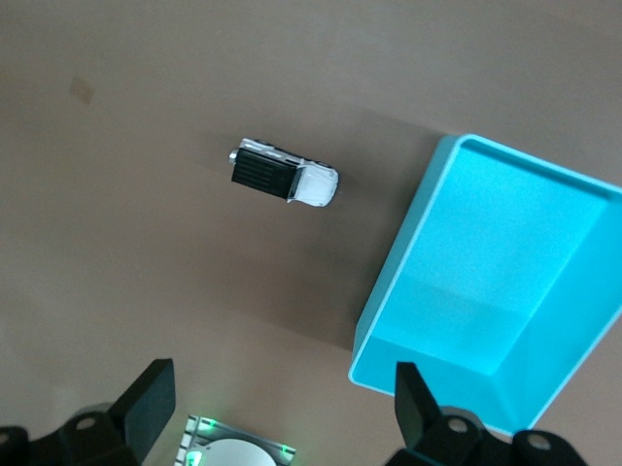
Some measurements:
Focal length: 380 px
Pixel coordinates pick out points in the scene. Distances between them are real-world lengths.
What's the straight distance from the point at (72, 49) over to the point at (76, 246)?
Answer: 26.8cm
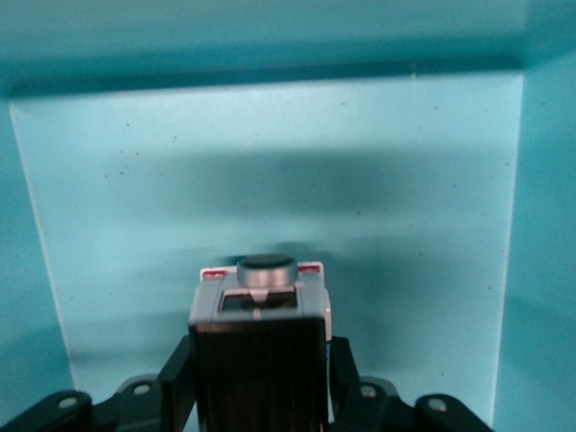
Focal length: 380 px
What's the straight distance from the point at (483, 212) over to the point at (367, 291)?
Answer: 6.6cm
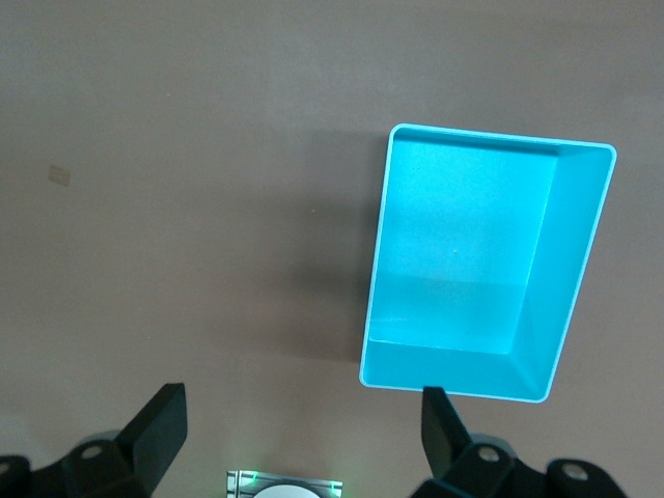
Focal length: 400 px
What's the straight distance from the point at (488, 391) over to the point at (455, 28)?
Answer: 45.5cm
